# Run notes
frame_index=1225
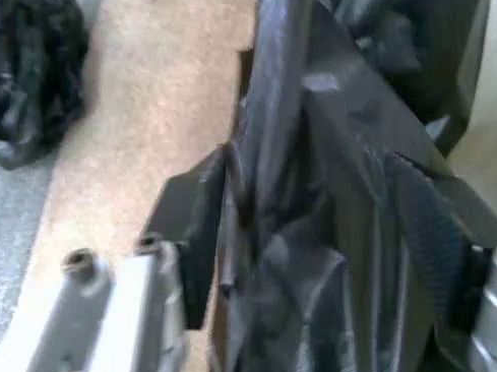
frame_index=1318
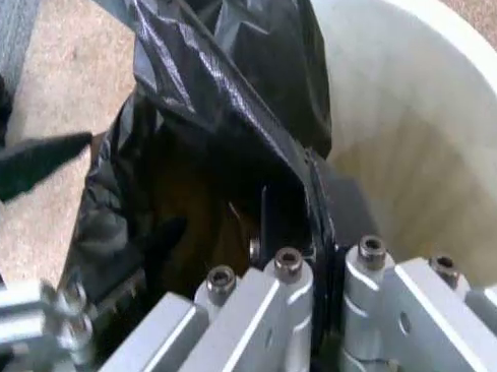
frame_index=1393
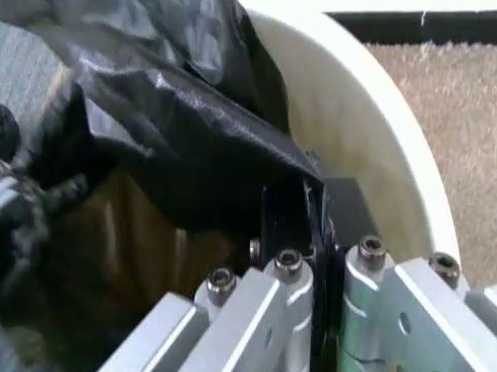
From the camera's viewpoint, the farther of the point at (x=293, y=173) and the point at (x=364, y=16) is the point at (x=364, y=16).
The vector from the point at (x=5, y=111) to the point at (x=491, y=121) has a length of 35.0 in.
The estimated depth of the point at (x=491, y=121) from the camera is 18.8 in.
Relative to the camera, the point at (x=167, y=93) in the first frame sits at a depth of 21.6 in.
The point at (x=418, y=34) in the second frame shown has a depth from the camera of 7.3 in.
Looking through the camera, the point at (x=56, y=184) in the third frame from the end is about 23.0 in away.
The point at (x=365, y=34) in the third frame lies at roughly 22.2 in from the camera.
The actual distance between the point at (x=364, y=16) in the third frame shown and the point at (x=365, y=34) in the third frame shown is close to 1.1 in.
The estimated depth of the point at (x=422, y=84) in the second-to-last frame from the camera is 8.0 in.
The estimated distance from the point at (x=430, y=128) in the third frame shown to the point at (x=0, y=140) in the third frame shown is 31.2 in.
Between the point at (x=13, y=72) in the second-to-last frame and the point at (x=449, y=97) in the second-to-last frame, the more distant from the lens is the point at (x=13, y=72) in the second-to-last frame.
